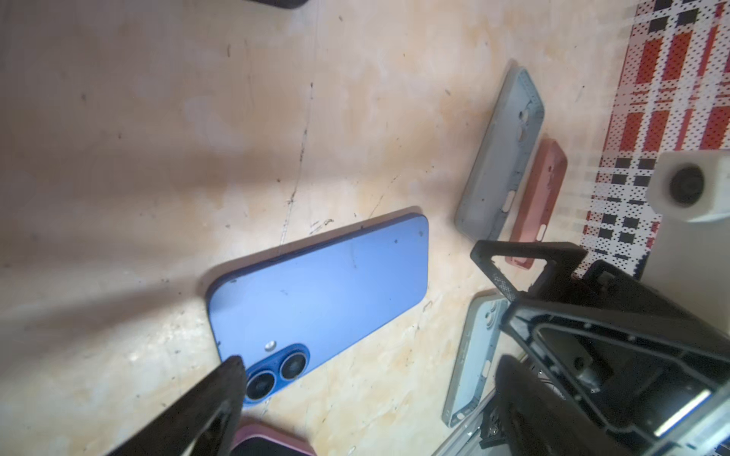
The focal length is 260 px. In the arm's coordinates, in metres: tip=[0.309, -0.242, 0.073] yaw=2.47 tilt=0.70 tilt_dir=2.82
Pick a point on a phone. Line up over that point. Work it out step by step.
Phone: at (292, 307)
Going straight down, the gripper lands at: (298, 303)
Error right in the picture ≈ -0.003 m
Error up in the picture ≈ -0.001 m
Picture right, in the arm's axes = (cos(yaw), sin(yaw)) = (cos(2.47), sin(2.47)) = (-0.783, 0.622)
Picture up, in the arm's axes = (-sin(yaw), cos(yaw)) = (-0.622, -0.783)
Move = error right · picture right + error up · picture up = -0.003 · (-0.783, 0.622) + (-0.001) · (-0.622, -0.783) = (0.003, -0.001) m
Target = tip + move = (0.309, -0.242) + (0.003, -0.001) = (0.312, -0.243) m
Distance to move = √(0.003² + (-0.001)²) = 0.003 m
Lined up before moving (within 0.02 m)? 0.003 < 0.02, so yes
